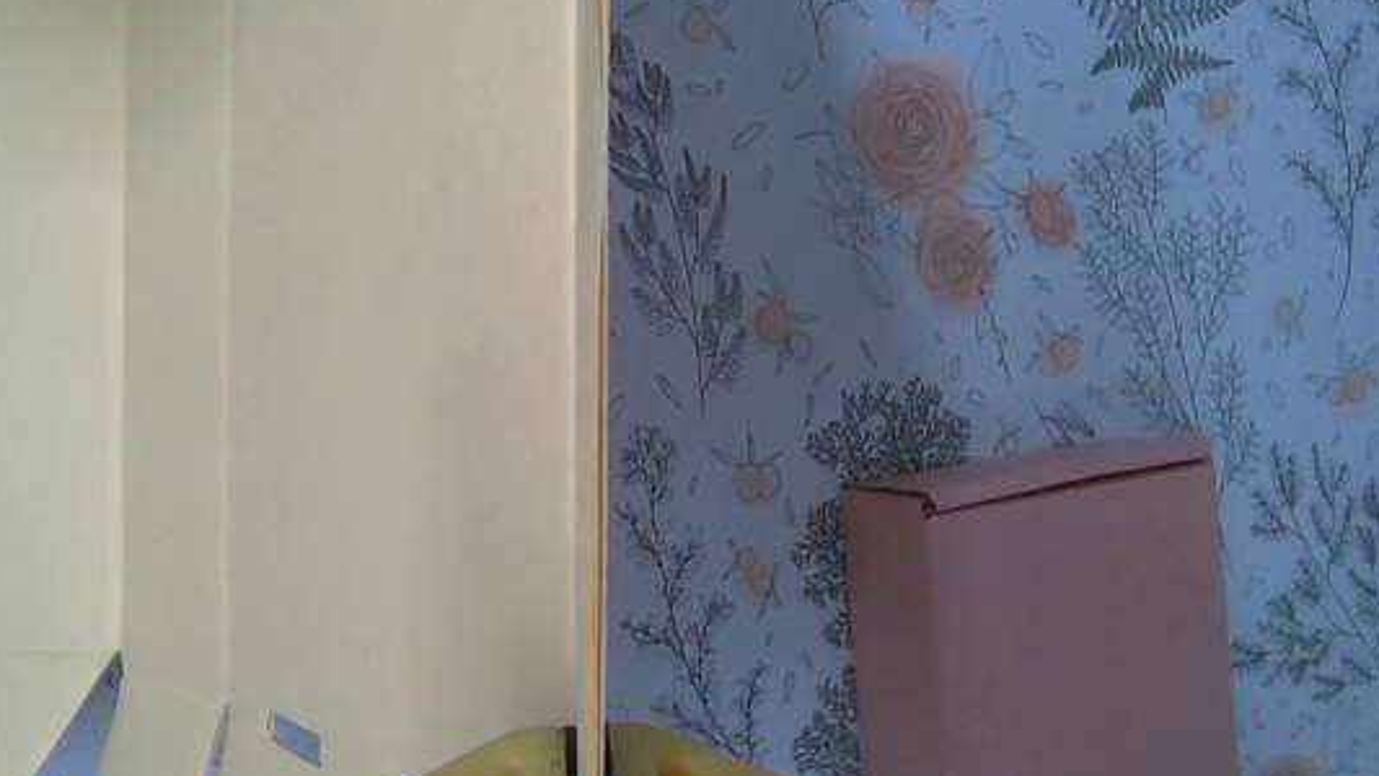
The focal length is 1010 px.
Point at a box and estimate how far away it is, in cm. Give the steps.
Location: (1036, 593)
Opposite edges: (859, 736), (1233, 708)
Size in the image = sqrt((1233 - 859)^2 + (736 - 708)^2) = 375 px
Real size: about 11.2 cm
Distance from the camera = focal length * real size / size in the image = 1010 * 11.2 / 375 = 30.2 cm
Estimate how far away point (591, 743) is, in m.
0.079
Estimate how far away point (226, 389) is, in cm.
17.7
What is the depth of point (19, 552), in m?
0.209
